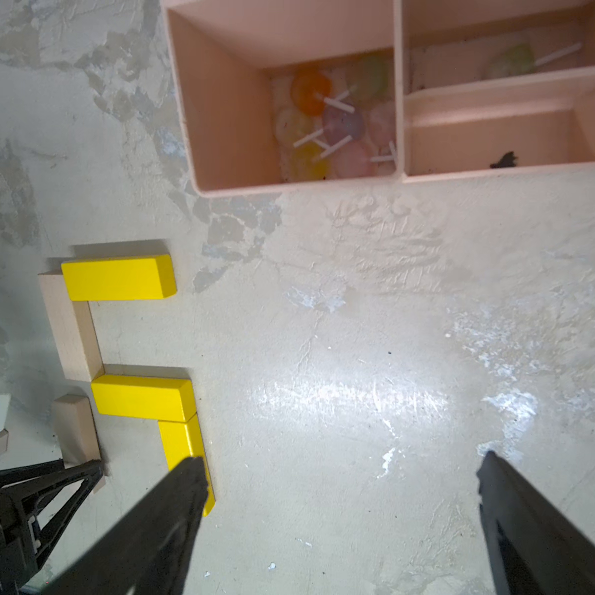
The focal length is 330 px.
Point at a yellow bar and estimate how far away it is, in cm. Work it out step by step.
Location: (137, 277)
Edge pixels: (117, 257), (120, 299)
Size in the image = √((120 − 117)² + (299 − 257)²) = 42 px
Real size ≈ 3.1 cm
Distance from the camera = focal length × real size / size in the image = 330 × 3.1 / 42 = 24.4 cm
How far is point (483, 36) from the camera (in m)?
0.162
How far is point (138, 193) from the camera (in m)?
0.251
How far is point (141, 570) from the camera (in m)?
0.070
